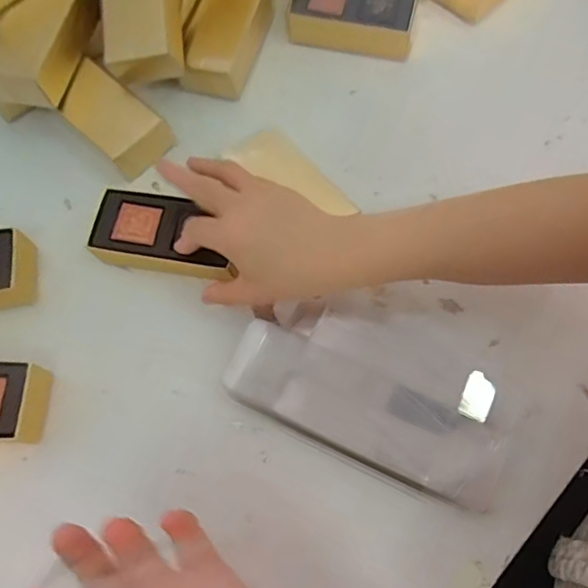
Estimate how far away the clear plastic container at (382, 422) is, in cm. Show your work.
Edges: (243, 332), (506, 459)
True size ≈ 21.5 cm
Size in pixels = √((506 − 243)² + (459 − 332)²) = 292 px
Focal length ≈ 530 px
Depth = focal length × true size / size in pixels = 530 × 21.5 / 292 = 39.0 cm
